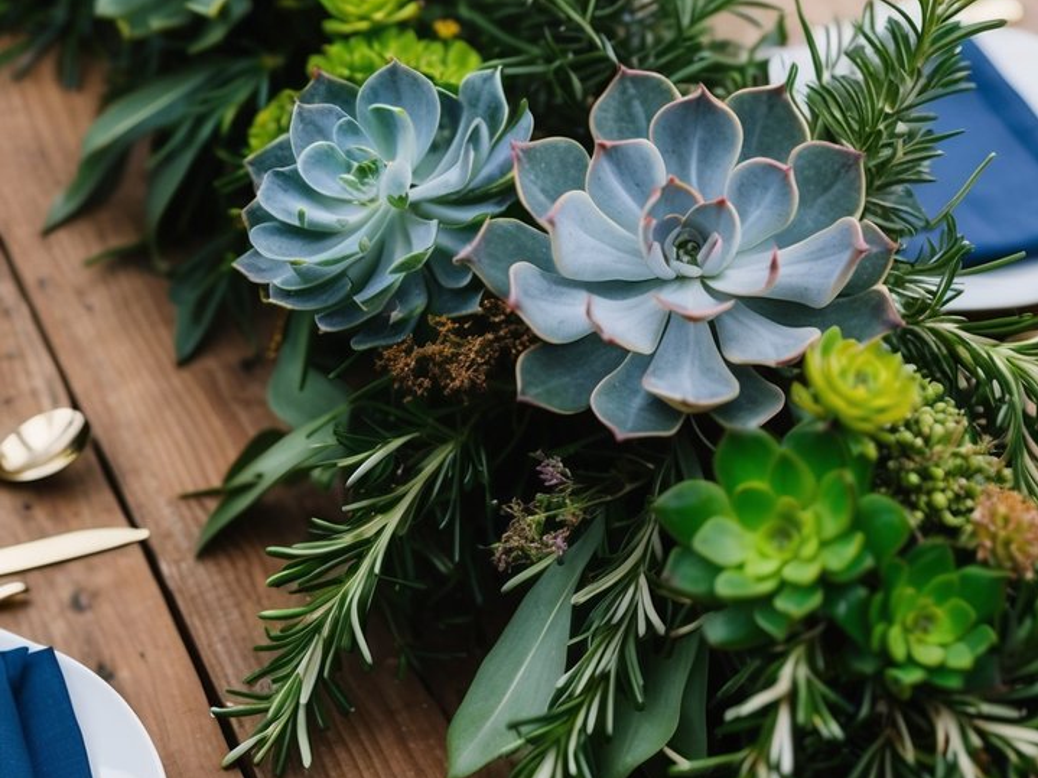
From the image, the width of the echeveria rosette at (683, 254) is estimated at 0.156 meters.
